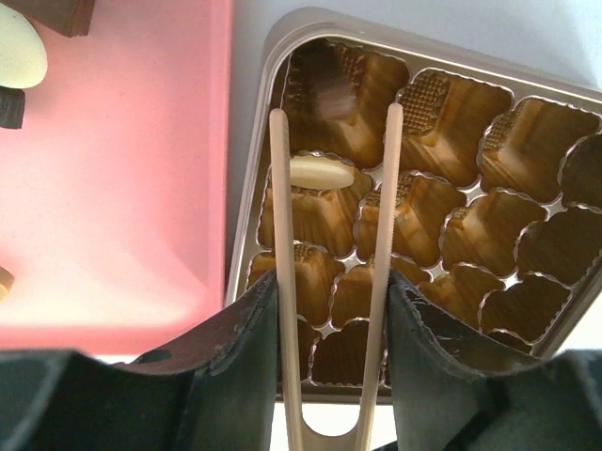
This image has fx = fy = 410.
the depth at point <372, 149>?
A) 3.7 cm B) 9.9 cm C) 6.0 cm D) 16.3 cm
D
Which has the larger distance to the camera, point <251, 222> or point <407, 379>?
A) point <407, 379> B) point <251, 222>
B
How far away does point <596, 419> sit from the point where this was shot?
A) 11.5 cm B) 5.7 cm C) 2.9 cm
C
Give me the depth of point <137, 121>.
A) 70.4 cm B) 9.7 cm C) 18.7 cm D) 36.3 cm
C
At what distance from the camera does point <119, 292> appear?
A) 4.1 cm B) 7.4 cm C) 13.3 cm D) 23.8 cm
D
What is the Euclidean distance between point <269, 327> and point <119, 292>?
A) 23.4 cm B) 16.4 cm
B
